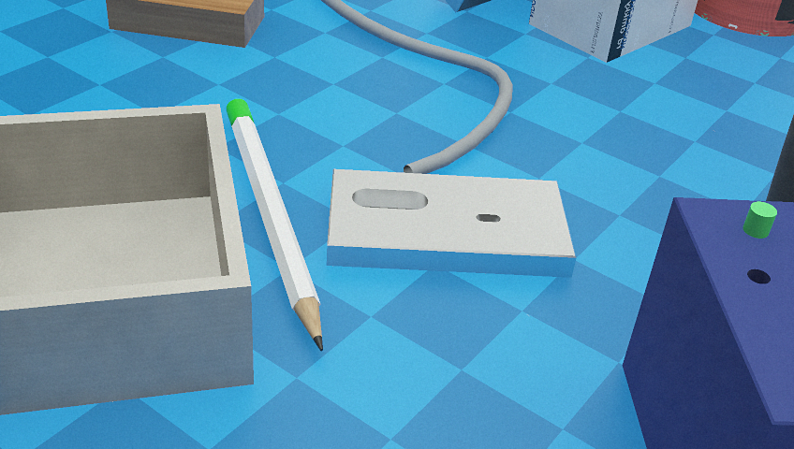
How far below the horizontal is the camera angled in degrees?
Around 37°
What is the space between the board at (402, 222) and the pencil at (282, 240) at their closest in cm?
Around 0.8 cm
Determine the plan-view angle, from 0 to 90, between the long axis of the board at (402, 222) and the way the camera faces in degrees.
Around 86°
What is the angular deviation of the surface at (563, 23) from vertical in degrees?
Around 0°
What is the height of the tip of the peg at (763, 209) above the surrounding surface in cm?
Around 0.7 cm
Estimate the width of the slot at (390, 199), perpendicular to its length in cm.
Around 1.1 cm
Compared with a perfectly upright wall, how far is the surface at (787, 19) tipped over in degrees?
Around 2°
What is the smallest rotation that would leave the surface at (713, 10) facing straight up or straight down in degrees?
Around 88°
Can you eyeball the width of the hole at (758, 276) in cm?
Around 0.5 cm
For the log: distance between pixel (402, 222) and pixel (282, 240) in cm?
Around 4.1 cm
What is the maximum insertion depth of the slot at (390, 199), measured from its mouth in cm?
Around 0.8 cm
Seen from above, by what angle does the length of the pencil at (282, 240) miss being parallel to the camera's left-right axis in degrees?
Around 72°
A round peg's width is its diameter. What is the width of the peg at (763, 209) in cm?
Around 0.6 cm
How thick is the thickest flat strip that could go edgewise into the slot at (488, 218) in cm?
Around 0.4 cm
